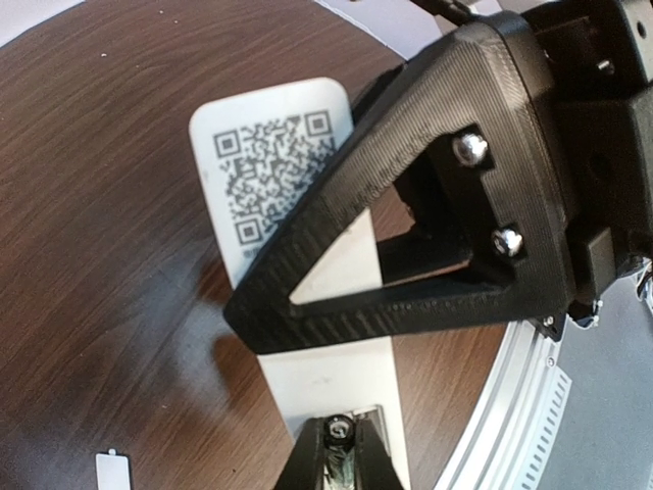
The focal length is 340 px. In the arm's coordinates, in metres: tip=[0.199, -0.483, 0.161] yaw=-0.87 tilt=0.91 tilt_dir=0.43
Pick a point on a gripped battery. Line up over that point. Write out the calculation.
Gripped battery: pixel (335, 431)
Where the gripper would land: (339, 433)
Error right in the picture ≈ -0.003 m
Error up in the picture ≈ 0.001 m
Picture right, in the arm's axes = (cos(yaw), sin(yaw)) = (cos(-0.87), sin(-0.87)) = (0.645, -0.764)
Picture up, in the arm's axes = (-sin(yaw), cos(yaw)) = (0.764, 0.645)
Move = error right · picture right + error up · picture up = -0.003 · (0.645, -0.764) + 0.001 · (0.764, 0.645) = (-0.001, 0.003) m
New position = tip + move = (0.199, -0.483) + (-0.001, 0.003) = (0.198, -0.480) m
Length of the move = √((-0.001)² + 0.003²) = 0.003 m
Lined up before moving (within 0.02 m)? 0.003 < 0.02, so yes
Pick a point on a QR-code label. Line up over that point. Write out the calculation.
QR-code label: pixel (275, 174)
Where the gripper would land: (339, 433)
Error right in the picture ≈ -0.029 m
Error up in the picture ≈ 0.054 m
Picture right, in the arm's axes = (cos(yaw), sin(yaw)) = (cos(-0.87), sin(-0.87)) = (0.645, -0.764)
Picture up, in the arm's axes = (-sin(yaw), cos(yaw)) = (0.764, 0.645)
Move = error right · picture right + error up · picture up = -0.029 · (0.645, -0.764) + 0.054 · (0.764, 0.645) = (0.023, 0.057) m
New position = tip + move = (0.199, -0.483) + (0.023, 0.057) = (0.222, -0.426) m
Length of the move = √(0.023² + 0.057²) = 0.061 m
Lined up before moving (within 0.02 m)? 0.061 ≥ 0.02, so no
